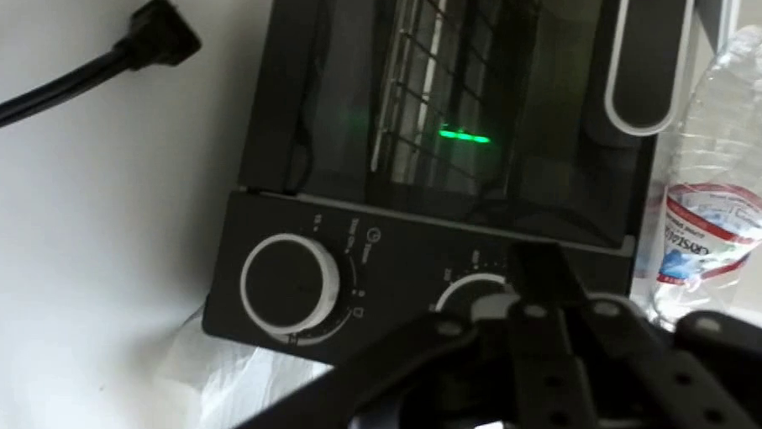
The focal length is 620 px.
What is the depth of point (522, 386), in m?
0.09
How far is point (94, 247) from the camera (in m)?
0.26
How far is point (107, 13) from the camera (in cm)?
24.5
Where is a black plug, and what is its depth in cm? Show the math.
Location: (161, 40)
Endpoints: (135, 12), (173, 65)
Size in pixels = sqrt((173 - 135)**2 + (65 - 12)**2) = 65 px
True size ~ 2.4 cm
Depth = focal length * true size / size in pixels = 620 * 2.4 / 65 = 22.9 cm
